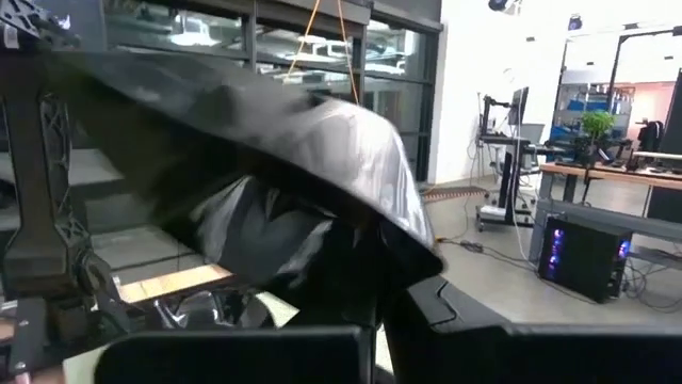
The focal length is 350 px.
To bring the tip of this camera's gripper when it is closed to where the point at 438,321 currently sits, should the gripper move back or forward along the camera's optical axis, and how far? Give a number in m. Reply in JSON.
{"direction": "back", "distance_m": 0.051}

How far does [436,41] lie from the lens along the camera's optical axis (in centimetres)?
516.2

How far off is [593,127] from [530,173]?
1.012 metres

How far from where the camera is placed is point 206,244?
111mm

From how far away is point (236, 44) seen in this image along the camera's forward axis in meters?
3.504

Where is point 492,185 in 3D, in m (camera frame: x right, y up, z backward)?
(2.144, 0.104, -5.062)

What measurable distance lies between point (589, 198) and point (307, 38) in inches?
132.48

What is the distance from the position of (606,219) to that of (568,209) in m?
0.252

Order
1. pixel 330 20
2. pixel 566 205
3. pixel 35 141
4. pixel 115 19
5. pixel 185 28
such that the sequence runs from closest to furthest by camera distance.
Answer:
pixel 35 141
pixel 566 205
pixel 115 19
pixel 185 28
pixel 330 20

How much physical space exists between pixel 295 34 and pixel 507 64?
10.331 ft

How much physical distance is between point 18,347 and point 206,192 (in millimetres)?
552

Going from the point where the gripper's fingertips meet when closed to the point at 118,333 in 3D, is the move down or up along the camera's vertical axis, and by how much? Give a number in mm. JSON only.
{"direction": "down", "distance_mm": 180}

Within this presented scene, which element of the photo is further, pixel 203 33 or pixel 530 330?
pixel 203 33

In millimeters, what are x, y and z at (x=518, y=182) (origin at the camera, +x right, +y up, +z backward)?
(1732, 93, -3471)

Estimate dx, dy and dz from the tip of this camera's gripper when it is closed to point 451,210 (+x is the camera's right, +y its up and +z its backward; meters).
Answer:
(1.270, -0.210, -4.131)

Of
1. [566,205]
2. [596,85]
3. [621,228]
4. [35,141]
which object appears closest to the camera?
[35,141]

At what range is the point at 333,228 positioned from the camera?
100mm

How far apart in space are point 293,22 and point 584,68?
3838 millimetres

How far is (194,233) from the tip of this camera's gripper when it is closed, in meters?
0.060

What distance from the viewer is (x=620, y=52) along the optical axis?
2.883m

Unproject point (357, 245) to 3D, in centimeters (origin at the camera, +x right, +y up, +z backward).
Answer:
(0.3, -1.5, -9.5)

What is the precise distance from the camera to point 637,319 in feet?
6.753

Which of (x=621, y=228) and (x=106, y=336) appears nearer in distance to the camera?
(x=106, y=336)

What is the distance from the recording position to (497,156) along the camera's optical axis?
499.5cm

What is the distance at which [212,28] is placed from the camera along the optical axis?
3.348 meters

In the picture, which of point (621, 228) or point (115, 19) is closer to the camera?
point (621, 228)

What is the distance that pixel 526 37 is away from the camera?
488.3cm
